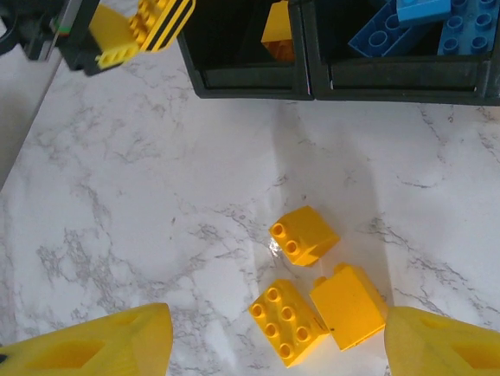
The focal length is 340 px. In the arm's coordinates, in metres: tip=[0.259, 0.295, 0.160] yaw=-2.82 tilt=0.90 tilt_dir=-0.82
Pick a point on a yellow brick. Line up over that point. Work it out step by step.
Yellow brick: at (304, 236)
Spot straight below the gripper: (376, 321)
Offset right in the image ≈ -0.044 m
Offset up in the image ≈ 0.052 m
Image right, in the arm's axes = (cos(yaw), sin(yaw)) = (cos(-2.82), sin(-2.82)) = (-0.949, -0.316)
Image up, in the arm's axes = (-sin(yaw), cos(yaw)) = (0.316, -0.949)
Move = offset right × image right + offset up × image up = -0.044 × (-0.949, -0.316) + 0.052 × (0.316, -0.949) = (0.058, -0.035) m
New position = tip + move = (0.259, 0.295) + (0.058, -0.035) = (0.317, 0.260) m
Length of the move = √(0.058² + (-0.035)²) = 0.068 m
Lined up before the move (within 0.02 m)? 0.068 ≥ 0.02, so no
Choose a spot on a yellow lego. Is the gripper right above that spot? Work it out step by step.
Yellow lego: at (287, 320)
Spot straight below the gripper: (376, 321)
Offset right in the image ≈ -0.059 m
Offset up in the image ≈ 0.000 m
Image right, in the arm's axes = (cos(yaw), sin(yaw)) = (cos(-2.82), sin(-2.82)) = (-0.949, -0.316)
Image up, in the arm's axes = (-sin(yaw), cos(yaw)) = (0.316, -0.949)
Move = offset right × image right + offset up × image up = -0.059 × (-0.949, -0.316) + 0.000 × (0.316, -0.949) = (0.056, 0.019) m
New position = tip + move = (0.259, 0.295) + (0.056, 0.019) = (0.315, 0.314) m
Length of the move = √(0.056² + 0.019²) = 0.059 m
Lined up (within 0.02 m)? 0.059 ≥ 0.02, so no
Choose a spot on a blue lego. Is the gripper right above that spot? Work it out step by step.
Blue lego: at (381, 37)
Spot straight below the gripper: (376, 321)
Offset right in the image ≈ 0.023 m
Offset up in the image ≈ 0.192 m
Image right, in the arm's axes = (cos(yaw), sin(yaw)) = (cos(-2.82), sin(-2.82)) = (-0.949, -0.316)
Image up, in the arm's axes = (-sin(yaw), cos(yaw)) = (0.316, -0.949)
Move = offset right × image right + offset up × image up = 0.023 × (-0.949, -0.316) + 0.192 × (0.316, -0.949) = (0.039, -0.189) m
New position = tip + move = (0.259, 0.295) + (0.039, -0.189) = (0.298, 0.106) m
Length of the move = √(0.039² + (-0.189)²) = 0.193 m
Lined up (within 0.02 m)? 0.193 ≥ 0.02, so no
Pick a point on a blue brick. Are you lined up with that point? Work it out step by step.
Blue brick: at (424, 0)
Spot straight below the gripper: (376, 321)
Offset right in the image ≈ 0.053 m
Offset up in the image ≈ 0.187 m
Image right, in the arm's axes = (cos(yaw), sin(yaw)) = (cos(-2.82), sin(-2.82)) = (-0.949, -0.316)
Image up, in the arm's axes = (-sin(yaw), cos(yaw)) = (0.316, -0.949)
Move = offset right × image right + offset up × image up = 0.053 × (-0.949, -0.316) + 0.187 × (0.316, -0.949) = (0.009, -0.194) m
New position = tip + move = (0.259, 0.295) + (0.009, -0.194) = (0.268, 0.101) m
Length of the move = √(0.009² + (-0.194)²) = 0.194 m
Lined up (within 0.02 m)? 0.194 ≥ 0.02, so no
